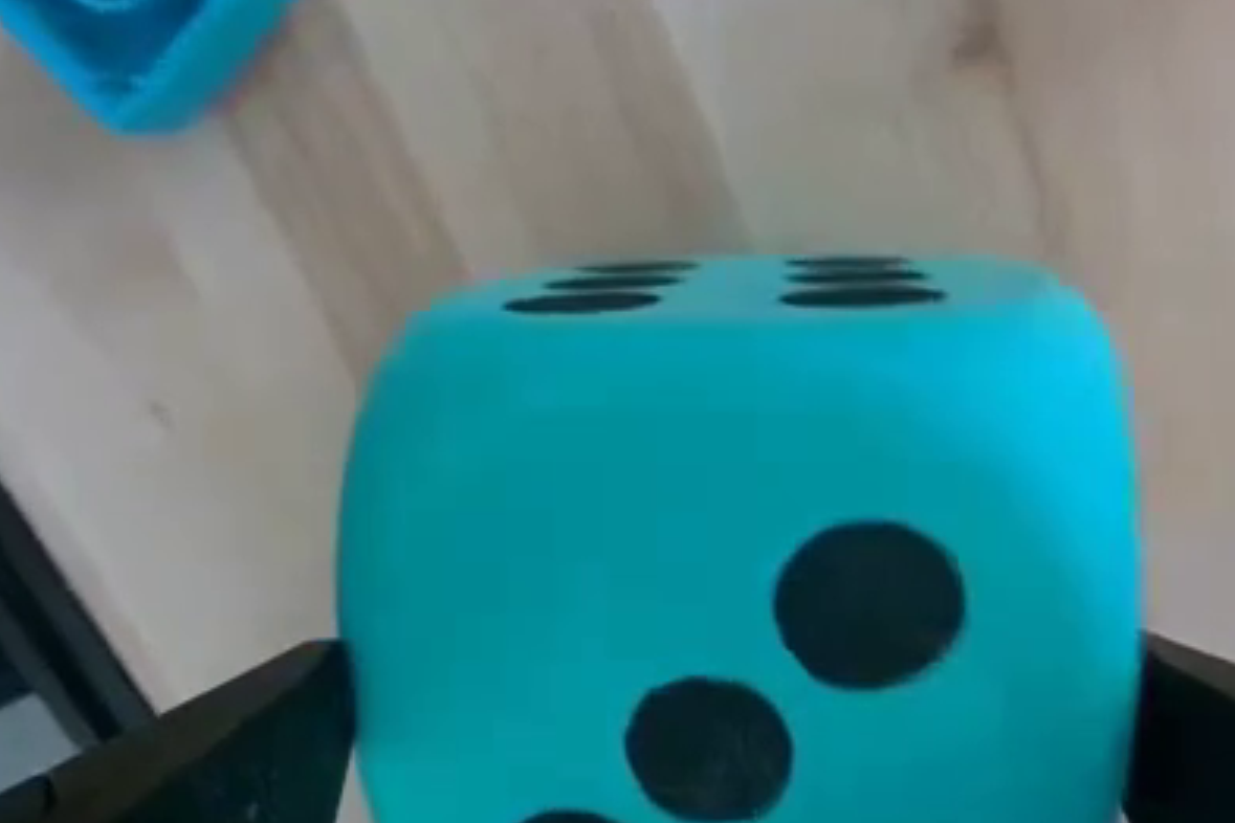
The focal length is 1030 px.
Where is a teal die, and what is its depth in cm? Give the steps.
Location: (736, 632)
Edges: (359, 742), (1142, 647)
Size in pixels = sqrt((1142 - 359)^2 + (742 - 647)^2) = 789 px
Real size ≈ 7.4 cm
Distance from the camera = focal length * real size / size in pixels = 1030 * 7.4 / 789 = 9.7 cm
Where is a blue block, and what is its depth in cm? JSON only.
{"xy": [127, 20], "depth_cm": 13.4}
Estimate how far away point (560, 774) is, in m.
0.097
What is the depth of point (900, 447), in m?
0.084
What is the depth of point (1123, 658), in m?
0.090
